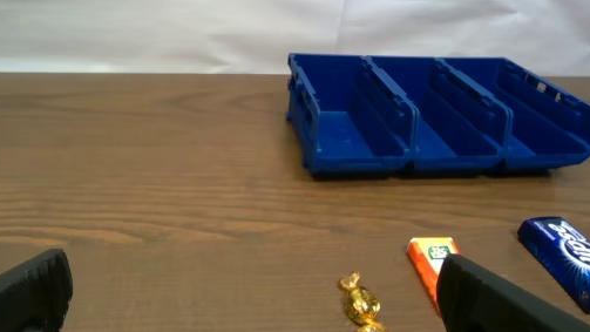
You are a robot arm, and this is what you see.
If the items were listed from top to bottom as they appear in the image, would the orange pack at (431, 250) come after the gold candy at (360, 300)?
[A] no [B] yes
-> [A] no
Zoomed in at the bottom of this image and scrolling up, which of the orange pack or the gold candy at (360, 300) comes into view first?
[A] the orange pack [B] the gold candy
-> [B] the gold candy
